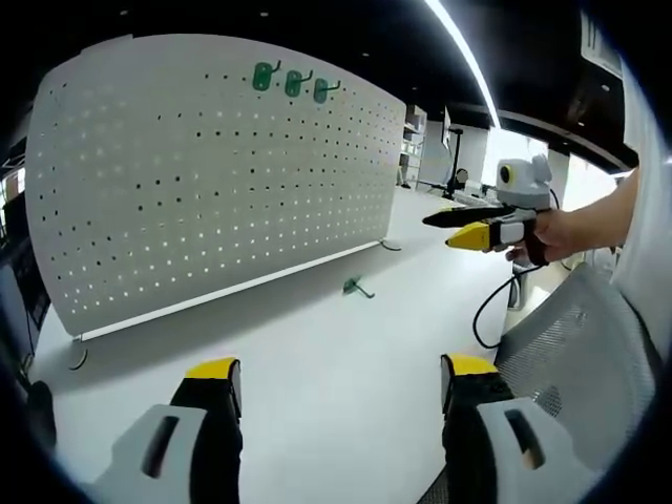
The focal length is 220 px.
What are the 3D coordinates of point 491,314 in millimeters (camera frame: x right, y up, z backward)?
(281, -107, -328)

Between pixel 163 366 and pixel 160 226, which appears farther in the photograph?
pixel 160 226

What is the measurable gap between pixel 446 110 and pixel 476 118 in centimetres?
379.9

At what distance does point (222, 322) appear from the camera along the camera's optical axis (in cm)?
25.8

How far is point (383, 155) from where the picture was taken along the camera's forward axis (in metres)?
0.454

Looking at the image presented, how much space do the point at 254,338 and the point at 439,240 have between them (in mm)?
618

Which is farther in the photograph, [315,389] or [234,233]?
[234,233]

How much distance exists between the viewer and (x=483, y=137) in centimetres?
400.1

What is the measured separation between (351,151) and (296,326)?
0.315 m

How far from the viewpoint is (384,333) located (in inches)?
11.05

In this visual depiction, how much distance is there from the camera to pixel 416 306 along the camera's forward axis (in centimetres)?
34.3

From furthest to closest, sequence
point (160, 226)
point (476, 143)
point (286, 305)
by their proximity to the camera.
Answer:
point (476, 143), point (286, 305), point (160, 226)

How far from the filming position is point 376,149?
1.407ft

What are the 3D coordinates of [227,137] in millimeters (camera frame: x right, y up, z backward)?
(-139, 148, -223)

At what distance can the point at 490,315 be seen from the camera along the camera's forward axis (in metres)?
0.326

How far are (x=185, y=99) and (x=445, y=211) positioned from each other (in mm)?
376

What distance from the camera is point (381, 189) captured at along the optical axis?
498 mm

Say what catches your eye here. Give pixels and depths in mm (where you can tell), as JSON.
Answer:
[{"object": "black cable", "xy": [477, 316]}, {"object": "white table", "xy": [347, 410], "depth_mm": 176}, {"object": "white pegboard mounting plate", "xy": [211, 190], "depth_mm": 239}]
